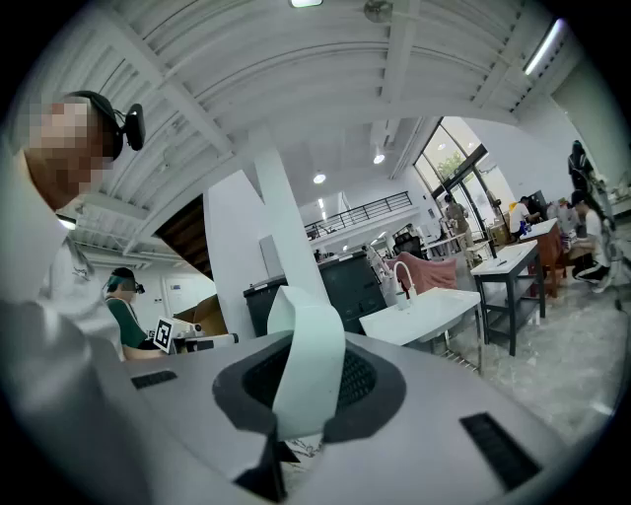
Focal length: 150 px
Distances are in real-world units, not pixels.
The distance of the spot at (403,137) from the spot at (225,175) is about 6.50 m.
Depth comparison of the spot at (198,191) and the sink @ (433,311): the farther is the spot at (198,191).
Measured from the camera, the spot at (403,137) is 4.43 m away.
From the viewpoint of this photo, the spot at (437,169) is 4.33 m away.
